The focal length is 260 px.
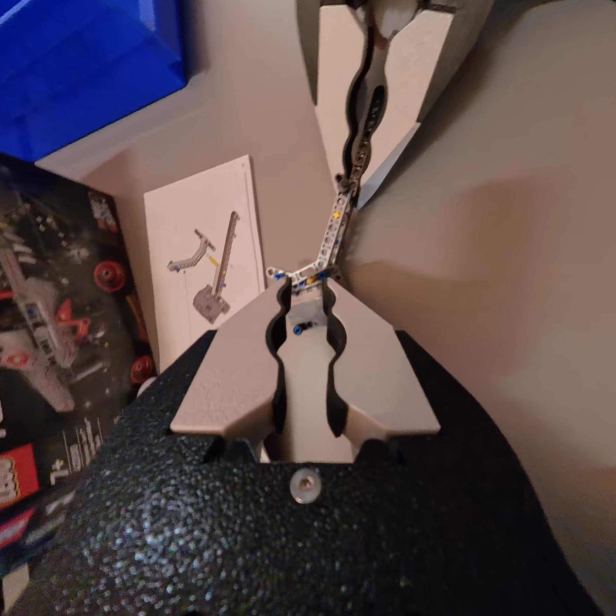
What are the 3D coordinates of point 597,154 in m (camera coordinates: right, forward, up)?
(0.179, 0.159, 0.094)

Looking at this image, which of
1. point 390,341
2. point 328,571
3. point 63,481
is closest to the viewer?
point 328,571

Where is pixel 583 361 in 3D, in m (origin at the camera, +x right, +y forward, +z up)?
(0.172, 0.162, -0.033)

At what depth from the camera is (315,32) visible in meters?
0.137

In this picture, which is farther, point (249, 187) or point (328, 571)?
point (249, 187)

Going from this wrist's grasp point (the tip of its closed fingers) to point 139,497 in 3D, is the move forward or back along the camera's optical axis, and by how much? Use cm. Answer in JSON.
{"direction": "back", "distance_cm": 10.2}

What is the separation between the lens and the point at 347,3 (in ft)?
0.426

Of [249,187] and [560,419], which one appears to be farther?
[249,187]

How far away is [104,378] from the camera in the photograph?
220 millimetres

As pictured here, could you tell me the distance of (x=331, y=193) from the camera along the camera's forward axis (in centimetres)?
21.2

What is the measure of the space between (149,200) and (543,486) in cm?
40.4

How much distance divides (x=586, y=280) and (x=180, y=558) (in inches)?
9.25

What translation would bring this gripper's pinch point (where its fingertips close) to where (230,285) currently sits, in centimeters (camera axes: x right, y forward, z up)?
(-7.2, 8.7, 0.7)

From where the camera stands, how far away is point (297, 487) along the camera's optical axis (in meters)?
0.051

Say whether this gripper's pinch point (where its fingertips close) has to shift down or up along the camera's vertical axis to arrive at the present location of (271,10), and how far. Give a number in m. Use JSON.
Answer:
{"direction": "up", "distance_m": 0.247}

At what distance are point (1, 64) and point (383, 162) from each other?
31.3 cm

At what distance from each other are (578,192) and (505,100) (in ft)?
0.255

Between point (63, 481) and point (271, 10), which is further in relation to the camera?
point (271, 10)

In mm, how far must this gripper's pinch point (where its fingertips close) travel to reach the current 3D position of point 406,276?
85

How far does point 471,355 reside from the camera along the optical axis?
181 mm

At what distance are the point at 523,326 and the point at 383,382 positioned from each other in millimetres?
154

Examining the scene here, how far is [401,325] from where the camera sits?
19.5 cm

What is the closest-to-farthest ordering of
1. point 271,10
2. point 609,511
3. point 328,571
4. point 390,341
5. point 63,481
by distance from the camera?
point 328,571 < point 390,341 < point 609,511 < point 63,481 < point 271,10

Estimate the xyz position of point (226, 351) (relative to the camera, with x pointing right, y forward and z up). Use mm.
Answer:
(-27, 86, -15)

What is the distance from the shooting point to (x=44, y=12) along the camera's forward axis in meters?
0.177

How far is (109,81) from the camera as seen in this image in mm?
237

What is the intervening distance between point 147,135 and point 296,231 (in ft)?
0.669
